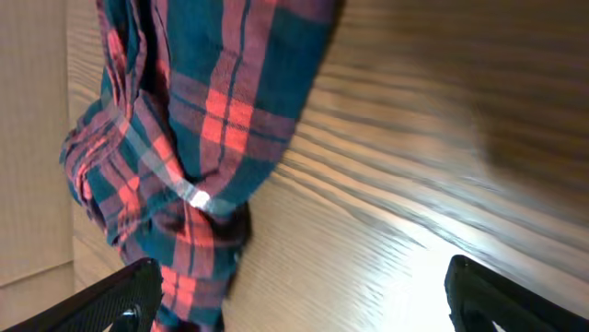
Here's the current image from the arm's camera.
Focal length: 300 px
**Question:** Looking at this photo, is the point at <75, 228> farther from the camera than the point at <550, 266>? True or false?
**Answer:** True

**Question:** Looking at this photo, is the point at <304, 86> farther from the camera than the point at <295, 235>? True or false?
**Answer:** False

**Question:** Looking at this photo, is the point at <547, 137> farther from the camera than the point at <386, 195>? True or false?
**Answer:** False

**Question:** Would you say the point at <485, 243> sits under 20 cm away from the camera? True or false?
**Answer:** True

